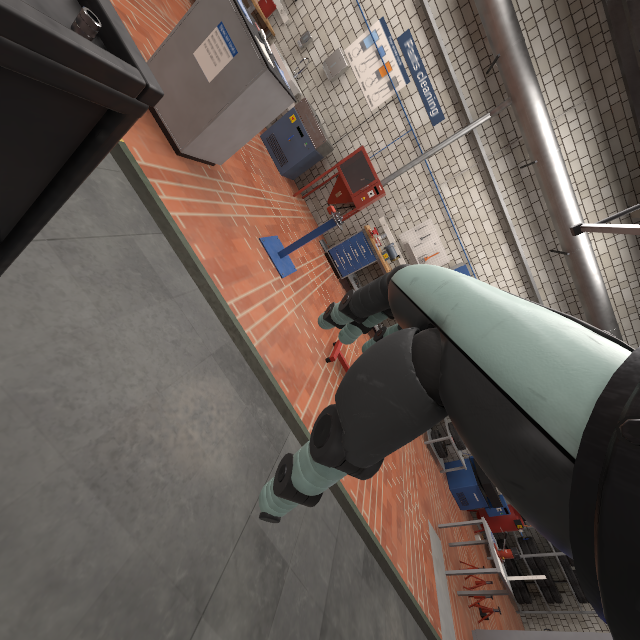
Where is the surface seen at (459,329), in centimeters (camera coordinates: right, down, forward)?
(3.4, 0.2, 6.7)

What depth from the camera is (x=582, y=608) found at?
265.64 inches

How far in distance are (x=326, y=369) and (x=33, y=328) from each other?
243.0cm

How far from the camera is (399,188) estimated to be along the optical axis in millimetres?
4910

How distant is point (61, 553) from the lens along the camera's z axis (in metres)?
0.86

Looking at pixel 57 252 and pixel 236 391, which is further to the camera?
pixel 236 391

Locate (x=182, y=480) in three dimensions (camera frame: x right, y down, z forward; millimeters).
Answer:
(-644, 751, 1263)

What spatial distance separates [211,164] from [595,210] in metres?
5.77

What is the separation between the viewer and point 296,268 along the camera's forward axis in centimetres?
355.5

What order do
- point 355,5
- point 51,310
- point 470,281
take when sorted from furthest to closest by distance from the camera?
point 355,5, point 51,310, point 470,281

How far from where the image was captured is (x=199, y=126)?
2130mm

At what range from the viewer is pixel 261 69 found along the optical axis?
1.90 m

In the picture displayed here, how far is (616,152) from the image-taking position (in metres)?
4.06

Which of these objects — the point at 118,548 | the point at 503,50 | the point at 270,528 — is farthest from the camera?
the point at 503,50

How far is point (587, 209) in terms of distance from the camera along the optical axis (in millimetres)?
4367

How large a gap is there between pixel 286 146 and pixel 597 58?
4.58 metres

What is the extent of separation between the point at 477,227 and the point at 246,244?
13.906 ft

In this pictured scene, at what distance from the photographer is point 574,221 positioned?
13.281 ft

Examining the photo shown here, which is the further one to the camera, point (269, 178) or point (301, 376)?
point (269, 178)

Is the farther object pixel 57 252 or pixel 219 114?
pixel 219 114

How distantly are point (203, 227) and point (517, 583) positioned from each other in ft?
33.46

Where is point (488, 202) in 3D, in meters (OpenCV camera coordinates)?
(2.908, -2.028, 4.656)

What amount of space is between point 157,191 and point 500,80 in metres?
5.24
